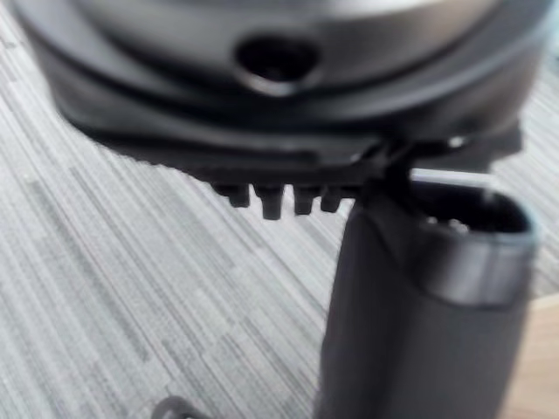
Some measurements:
The camera is separated from the surface at (367, 59) by 1.7 inches.
Comparing the surface at (329, 372) with the surface at (214, 358), the object at greater depth is the surface at (214, 358).
Between the surface at (265, 78) and the surface at (332, 362), the one closer to the camera is the surface at (265, 78).
The surface at (305, 13) is at a depth of 1.6 inches.
As the crow flies, the surface at (265, 78) to the surface at (332, 362) is 2.6 inches.
The surface at (173, 263) sits 20.5 inches from the camera.
As the crow flies, the surface at (305, 13) to the surface at (329, 372) is 3.0 inches.
